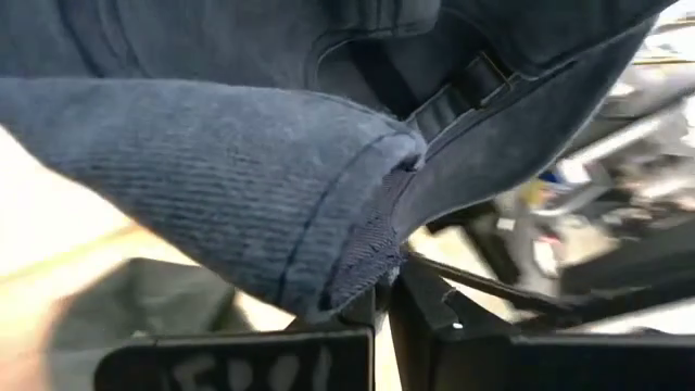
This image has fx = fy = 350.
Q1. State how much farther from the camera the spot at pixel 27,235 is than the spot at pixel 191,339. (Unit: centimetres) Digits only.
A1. 32.0

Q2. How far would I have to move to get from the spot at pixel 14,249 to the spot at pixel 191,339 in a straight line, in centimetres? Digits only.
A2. 44.2

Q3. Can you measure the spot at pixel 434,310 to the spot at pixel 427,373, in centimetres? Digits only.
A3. 1.1

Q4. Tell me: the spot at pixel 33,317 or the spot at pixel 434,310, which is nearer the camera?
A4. spot at pixel 434,310

